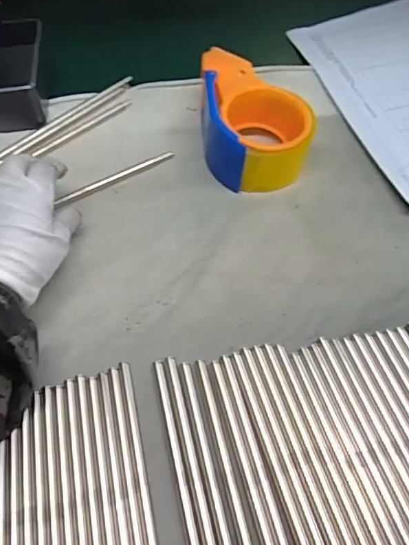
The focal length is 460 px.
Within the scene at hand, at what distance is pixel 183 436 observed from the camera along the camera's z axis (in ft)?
0.979

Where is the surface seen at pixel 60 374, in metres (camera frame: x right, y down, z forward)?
(-0.102, 0.073, 0.321)

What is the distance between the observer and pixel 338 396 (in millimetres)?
312

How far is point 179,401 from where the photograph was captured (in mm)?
310

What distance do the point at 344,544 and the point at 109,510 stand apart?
0.136 m

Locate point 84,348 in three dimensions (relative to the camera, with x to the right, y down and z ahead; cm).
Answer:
(-8.9, 5.6, 33.4)

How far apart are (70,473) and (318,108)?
0.406 meters

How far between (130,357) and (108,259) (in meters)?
0.092

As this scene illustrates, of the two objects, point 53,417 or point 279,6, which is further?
point 279,6

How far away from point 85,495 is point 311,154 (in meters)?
0.340

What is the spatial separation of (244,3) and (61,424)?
0.602m

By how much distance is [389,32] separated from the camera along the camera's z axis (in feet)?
1.753

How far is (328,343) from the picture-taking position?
13.08 inches

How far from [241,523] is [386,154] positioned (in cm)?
33.4

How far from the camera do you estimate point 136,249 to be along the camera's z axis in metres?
0.386

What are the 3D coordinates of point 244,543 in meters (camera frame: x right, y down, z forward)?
(0.022, 0.156, 0.268)

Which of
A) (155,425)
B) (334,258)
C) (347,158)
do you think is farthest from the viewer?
(347,158)

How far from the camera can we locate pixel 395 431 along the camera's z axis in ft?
0.984

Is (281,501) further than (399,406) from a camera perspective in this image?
No

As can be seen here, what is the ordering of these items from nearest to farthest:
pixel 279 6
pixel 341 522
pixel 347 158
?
1. pixel 341 522
2. pixel 347 158
3. pixel 279 6

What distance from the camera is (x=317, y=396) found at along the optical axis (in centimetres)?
31.2

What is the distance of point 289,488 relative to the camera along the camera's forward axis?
0.282 meters

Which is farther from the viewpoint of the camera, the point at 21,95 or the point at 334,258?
the point at 21,95
